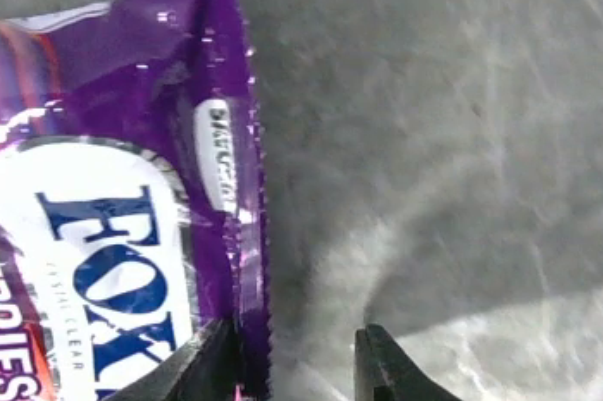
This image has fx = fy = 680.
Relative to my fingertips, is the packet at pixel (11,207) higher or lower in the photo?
Higher.
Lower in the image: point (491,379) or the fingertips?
Point (491,379).
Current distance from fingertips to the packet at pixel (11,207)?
Approx. 6.5 cm.
